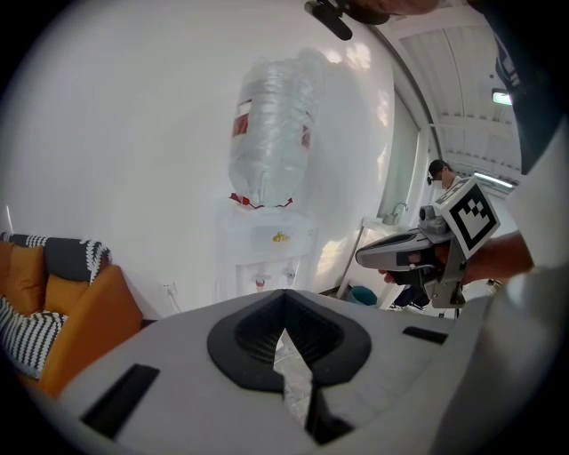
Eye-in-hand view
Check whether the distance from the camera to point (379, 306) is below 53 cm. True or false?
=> False
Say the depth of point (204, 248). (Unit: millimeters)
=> The depth is 556 mm.
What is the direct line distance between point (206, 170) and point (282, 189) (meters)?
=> It's about 0.326 m.
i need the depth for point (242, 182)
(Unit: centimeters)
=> Point (242, 182) sits about 35.3 cm away.
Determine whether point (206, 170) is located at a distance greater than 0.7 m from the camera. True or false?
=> False
